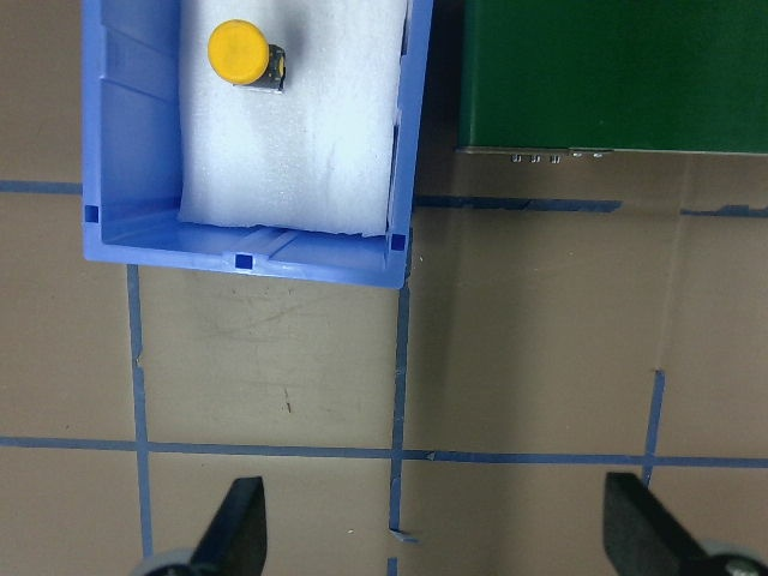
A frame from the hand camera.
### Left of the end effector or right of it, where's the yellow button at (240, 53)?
left

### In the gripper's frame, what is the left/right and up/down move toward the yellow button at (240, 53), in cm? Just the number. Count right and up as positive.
(-11, 19)

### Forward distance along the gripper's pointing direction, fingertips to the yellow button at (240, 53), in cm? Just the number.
22

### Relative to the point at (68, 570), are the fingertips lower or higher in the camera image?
higher

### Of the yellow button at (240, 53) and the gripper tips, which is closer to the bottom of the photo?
the gripper tips

